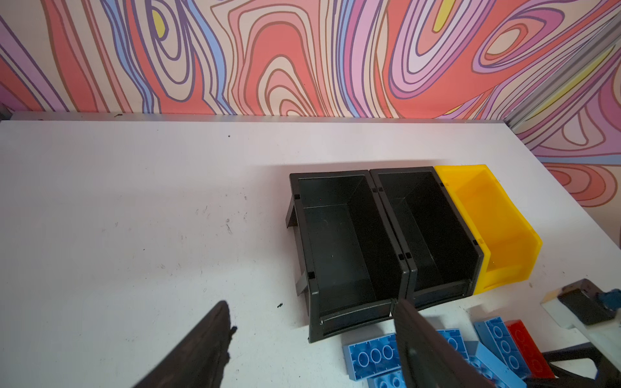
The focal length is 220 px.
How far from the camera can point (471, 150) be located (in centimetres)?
55.1

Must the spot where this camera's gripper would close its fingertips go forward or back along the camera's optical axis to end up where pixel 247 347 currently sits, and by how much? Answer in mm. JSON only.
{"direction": "forward", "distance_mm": 154}

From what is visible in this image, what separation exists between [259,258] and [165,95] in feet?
1.081

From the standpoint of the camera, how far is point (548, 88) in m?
0.615

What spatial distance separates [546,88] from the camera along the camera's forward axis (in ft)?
2.032

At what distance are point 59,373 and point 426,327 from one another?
13.15 inches

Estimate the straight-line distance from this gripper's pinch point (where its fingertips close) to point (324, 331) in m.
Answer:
0.171

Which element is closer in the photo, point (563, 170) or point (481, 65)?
point (481, 65)

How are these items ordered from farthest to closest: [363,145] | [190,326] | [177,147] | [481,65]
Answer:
[481,65], [363,145], [177,147], [190,326]

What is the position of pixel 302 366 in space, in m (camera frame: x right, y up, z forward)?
(-0.011, -0.189, 0.249)

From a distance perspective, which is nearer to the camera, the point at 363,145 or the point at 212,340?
the point at 212,340

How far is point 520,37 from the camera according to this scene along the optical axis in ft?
1.586

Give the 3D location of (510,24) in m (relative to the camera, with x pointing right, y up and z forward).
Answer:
(0.417, 0.326, 0.456)

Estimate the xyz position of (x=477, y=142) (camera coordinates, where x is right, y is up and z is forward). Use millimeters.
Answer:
(438, 119, 577)

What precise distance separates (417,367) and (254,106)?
1.535 feet

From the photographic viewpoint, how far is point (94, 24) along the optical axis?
0.301m

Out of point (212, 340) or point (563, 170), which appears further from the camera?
point (563, 170)

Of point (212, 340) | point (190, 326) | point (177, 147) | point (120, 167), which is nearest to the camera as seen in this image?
point (212, 340)

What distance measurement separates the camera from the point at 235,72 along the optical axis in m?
0.395

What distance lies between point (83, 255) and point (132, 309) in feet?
0.298

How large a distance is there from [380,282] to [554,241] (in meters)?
0.431

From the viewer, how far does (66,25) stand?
0.969 ft

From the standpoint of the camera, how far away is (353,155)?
17.62 inches

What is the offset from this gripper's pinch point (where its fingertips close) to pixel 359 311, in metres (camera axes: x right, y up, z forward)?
(0.054, -0.078, 0.154)

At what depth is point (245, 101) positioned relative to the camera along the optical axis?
0.443m

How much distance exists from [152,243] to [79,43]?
0.293m

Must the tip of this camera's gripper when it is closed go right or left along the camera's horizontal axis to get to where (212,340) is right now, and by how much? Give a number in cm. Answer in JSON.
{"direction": "left", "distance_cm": 3.6}
